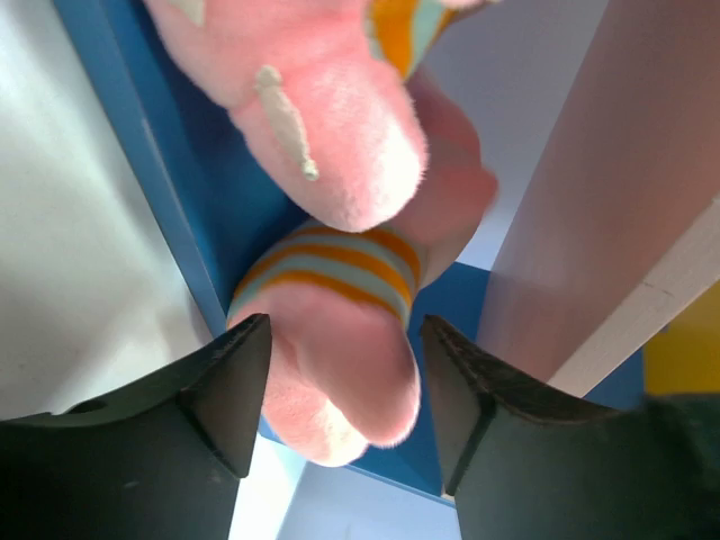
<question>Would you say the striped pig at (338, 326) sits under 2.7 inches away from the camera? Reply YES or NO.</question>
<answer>NO</answer>
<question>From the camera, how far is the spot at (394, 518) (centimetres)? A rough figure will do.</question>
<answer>54 centimetres</answer>
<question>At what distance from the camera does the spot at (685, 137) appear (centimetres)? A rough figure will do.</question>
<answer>9 centimetres</answer>
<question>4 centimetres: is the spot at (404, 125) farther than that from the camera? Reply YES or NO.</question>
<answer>YES</answer>
